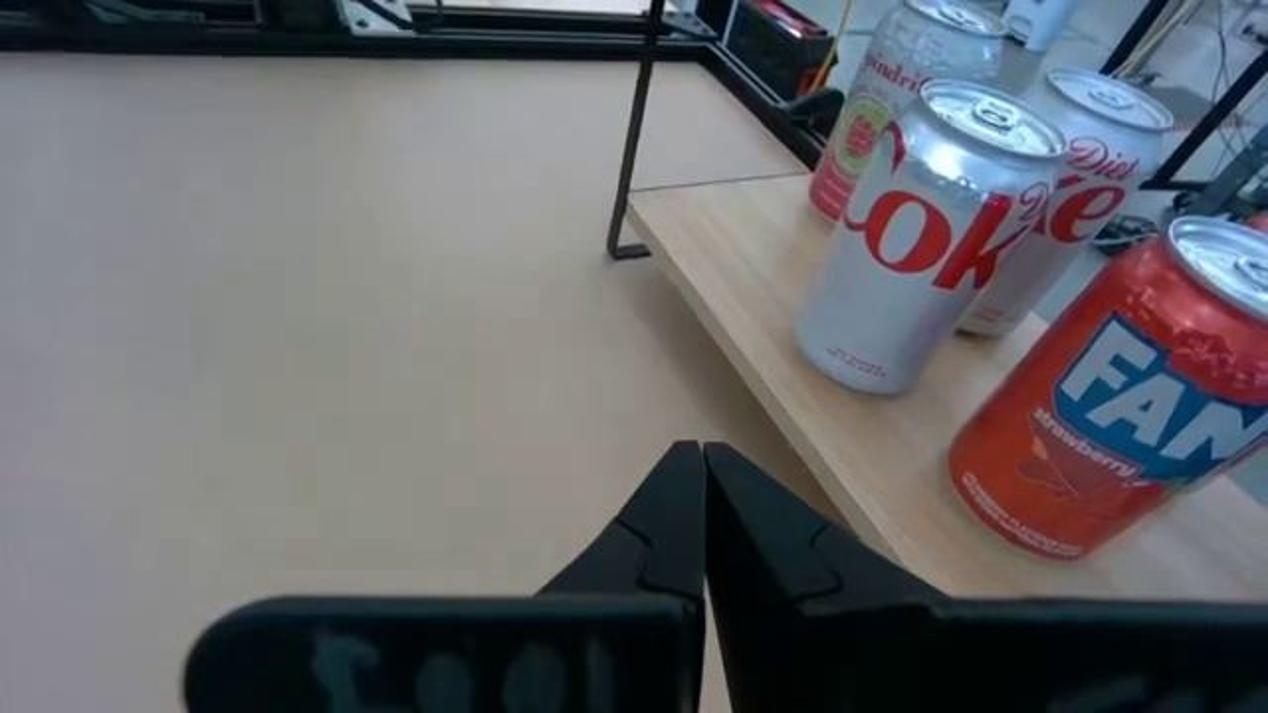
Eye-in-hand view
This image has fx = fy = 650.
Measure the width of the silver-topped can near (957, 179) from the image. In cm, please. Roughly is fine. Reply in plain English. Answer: Around 6 cm across.
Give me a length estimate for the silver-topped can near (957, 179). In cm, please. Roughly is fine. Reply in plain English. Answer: About 13 cm.
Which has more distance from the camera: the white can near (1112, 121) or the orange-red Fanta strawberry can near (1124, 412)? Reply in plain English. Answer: The white can is the farther one.
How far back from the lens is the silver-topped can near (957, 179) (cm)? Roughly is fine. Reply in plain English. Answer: 22 cm, roughly.
